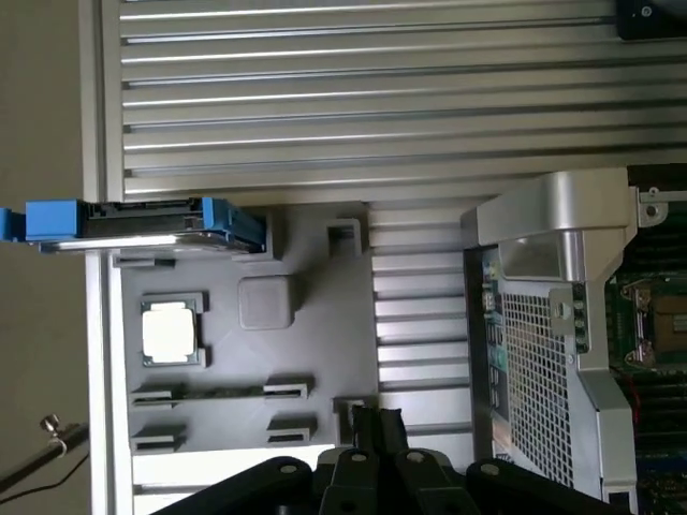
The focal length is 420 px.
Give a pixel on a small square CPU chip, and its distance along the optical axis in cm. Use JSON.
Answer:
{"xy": [170, 330], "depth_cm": 34.7}

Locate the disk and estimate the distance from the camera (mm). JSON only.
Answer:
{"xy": [140, 225], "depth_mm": 217}

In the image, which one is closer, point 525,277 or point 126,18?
point 525,277

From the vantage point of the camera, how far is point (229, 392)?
13.88 inches

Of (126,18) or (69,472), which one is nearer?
(126,18)

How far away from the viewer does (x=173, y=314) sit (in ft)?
1.142

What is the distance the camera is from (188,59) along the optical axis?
379mm

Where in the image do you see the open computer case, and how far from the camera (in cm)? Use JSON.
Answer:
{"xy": [536, 323], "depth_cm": 26.0}

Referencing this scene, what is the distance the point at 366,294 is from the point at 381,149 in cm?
13.0

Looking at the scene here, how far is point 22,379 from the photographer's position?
120.3cm

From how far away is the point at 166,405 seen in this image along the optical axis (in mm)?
335

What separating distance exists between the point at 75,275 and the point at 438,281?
3.935 ft

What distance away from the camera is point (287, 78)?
1.241ft

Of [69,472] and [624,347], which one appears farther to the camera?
[69,472]

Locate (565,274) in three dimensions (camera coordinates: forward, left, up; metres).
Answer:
(0.215, -0.114, -0.006)

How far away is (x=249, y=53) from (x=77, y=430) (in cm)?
53.4

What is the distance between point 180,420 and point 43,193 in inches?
46.68

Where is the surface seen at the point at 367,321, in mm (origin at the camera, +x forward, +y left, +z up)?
(366, -22, -51)

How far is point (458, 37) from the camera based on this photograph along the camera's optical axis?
0.382 metres

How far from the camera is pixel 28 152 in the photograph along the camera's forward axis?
1.228 m
